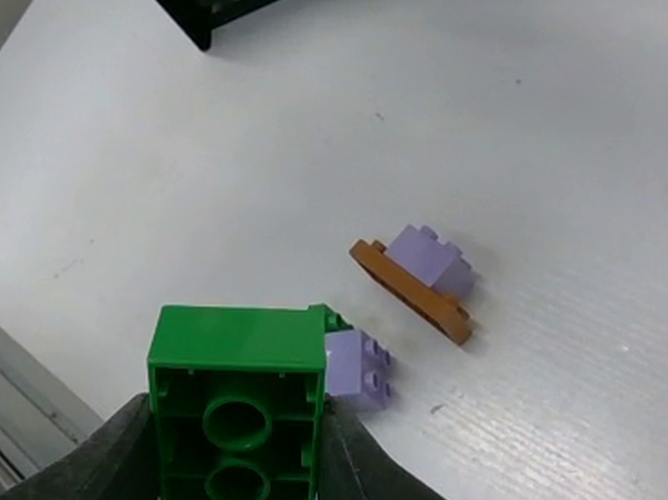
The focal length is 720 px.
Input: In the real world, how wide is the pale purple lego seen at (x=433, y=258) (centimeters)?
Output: Around 2.3 centimeters, I'd say.
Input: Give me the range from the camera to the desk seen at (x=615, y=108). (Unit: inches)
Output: About 13.5 inches from the camera.
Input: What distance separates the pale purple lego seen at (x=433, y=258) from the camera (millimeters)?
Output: Maybe 330 millimeters.
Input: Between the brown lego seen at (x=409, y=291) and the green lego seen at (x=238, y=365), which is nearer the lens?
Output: Looks like the green lego.
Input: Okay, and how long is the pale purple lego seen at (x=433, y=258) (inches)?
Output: Estimated 1.7 inches.
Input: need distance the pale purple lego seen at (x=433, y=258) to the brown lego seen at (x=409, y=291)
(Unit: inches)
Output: Roughly 0.7 inches.
